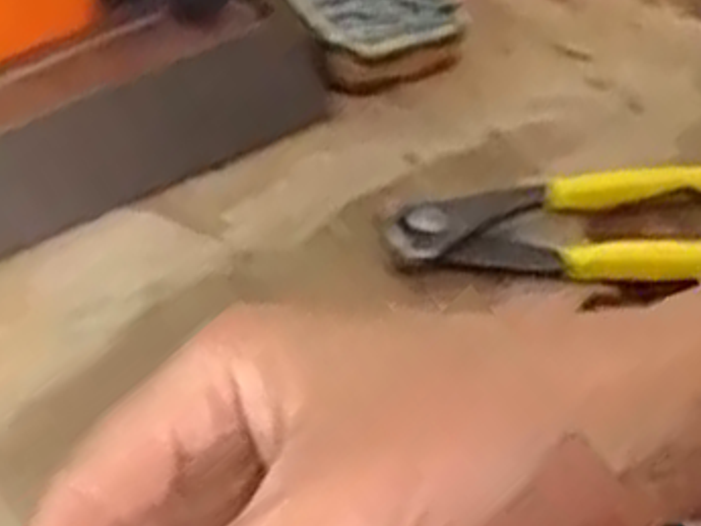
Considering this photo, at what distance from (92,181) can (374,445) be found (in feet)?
0.895

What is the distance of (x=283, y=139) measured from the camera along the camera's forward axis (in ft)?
1.724

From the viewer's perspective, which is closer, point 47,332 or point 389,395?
point 389,395

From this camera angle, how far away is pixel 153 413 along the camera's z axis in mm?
269

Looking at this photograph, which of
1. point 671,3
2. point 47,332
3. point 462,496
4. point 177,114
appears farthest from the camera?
point 671,3

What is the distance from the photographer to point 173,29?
560 millimetres

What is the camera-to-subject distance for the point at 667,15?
1.938 ft

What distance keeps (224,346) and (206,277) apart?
20.8cm

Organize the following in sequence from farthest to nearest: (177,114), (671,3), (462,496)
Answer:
(671,3) → (177,114) → (462,496)

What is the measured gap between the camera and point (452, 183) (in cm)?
52.8

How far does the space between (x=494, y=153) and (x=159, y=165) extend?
0.120 m

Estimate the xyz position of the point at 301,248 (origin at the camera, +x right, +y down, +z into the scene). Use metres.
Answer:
(-0.016, -0.005, 0.493)

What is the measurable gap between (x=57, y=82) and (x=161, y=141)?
1.92 inches

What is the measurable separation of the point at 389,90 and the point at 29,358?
0.170 meters

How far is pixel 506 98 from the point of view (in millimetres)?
556

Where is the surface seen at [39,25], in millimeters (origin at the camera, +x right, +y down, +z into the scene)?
(-113, -86, 539)

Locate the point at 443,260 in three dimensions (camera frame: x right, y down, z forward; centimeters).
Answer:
(3.1, 0.0, 49.6)

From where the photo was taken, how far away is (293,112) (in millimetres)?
529

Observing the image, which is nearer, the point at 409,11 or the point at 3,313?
the point at 3,313

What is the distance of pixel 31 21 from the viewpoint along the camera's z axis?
0.535 m

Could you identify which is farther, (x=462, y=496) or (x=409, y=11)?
(x=409, y=11)

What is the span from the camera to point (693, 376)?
0.920 feet

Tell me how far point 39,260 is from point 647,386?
25.2 cm
